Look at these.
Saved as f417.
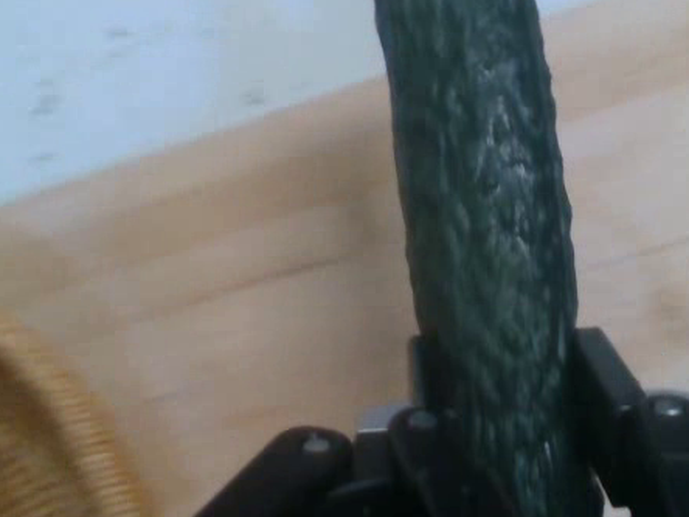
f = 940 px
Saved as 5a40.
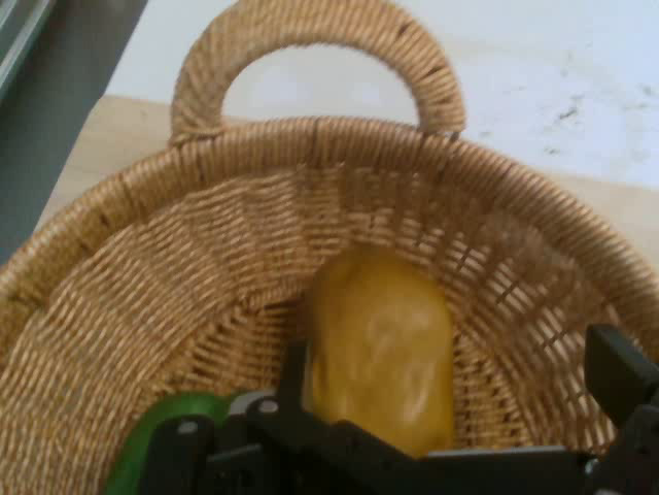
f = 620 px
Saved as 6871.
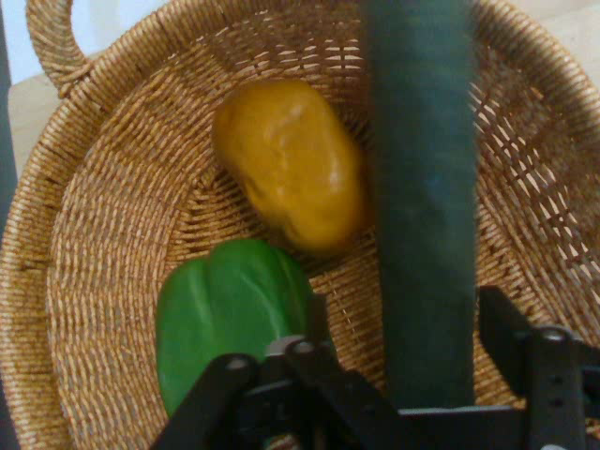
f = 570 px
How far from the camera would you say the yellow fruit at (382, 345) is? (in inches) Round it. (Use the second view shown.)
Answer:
About 8 inches.
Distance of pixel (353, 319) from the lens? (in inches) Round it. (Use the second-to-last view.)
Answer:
About 8 inches.
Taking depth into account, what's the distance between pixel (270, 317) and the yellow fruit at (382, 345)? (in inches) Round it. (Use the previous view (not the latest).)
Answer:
About 3 inches.
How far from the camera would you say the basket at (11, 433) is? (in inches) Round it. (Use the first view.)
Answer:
About 14 inches.
